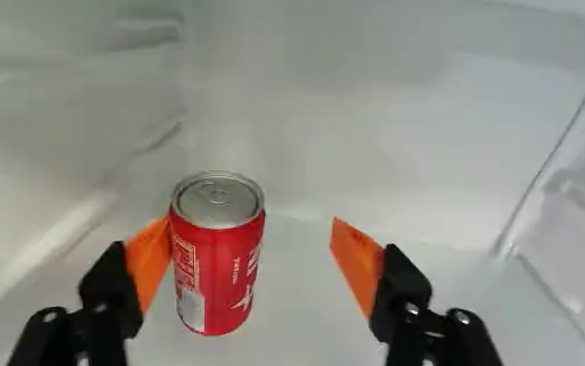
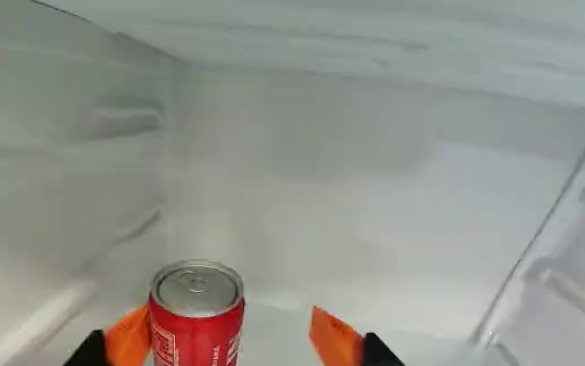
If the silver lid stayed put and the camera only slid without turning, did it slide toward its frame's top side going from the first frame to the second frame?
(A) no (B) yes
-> (B)
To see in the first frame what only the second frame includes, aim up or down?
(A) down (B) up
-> (B)
